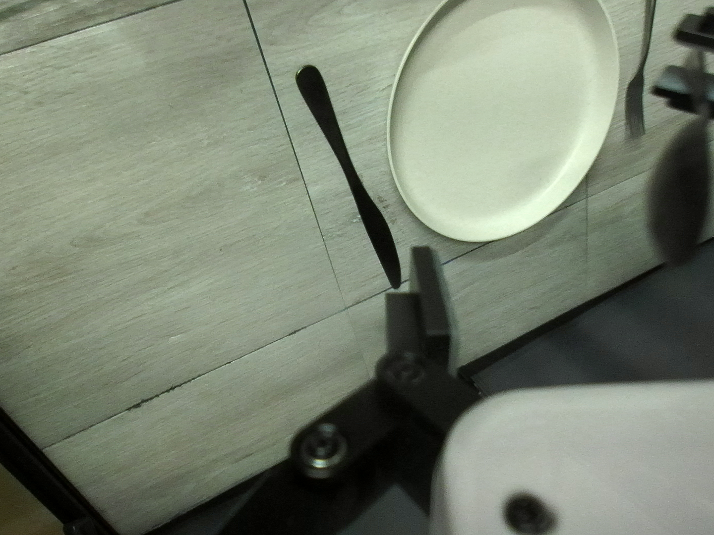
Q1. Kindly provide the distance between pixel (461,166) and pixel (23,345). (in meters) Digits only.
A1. 0.411

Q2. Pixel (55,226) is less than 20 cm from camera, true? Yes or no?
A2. no

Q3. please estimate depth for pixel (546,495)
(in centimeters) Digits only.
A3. 7.0

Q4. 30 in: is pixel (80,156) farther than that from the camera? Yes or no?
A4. no

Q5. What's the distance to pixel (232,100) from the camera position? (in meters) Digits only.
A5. 0.417

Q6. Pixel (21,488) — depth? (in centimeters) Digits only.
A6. 50.1

